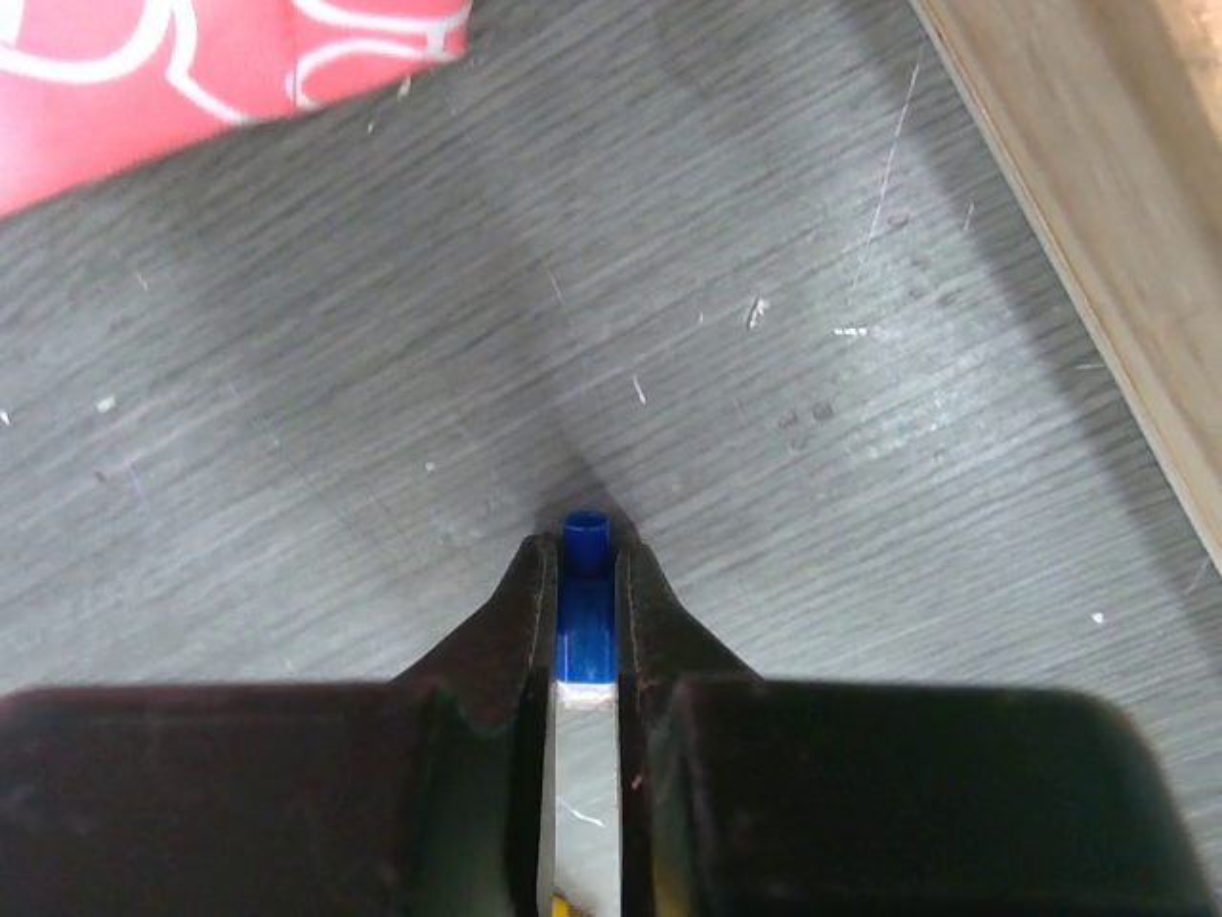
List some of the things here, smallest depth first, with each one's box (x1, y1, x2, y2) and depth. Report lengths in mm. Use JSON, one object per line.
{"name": "red fabric", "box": [0, 0, 470, 214], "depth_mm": 90}
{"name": "wooden board", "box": [913, 0, 1222, 564], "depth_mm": 96}

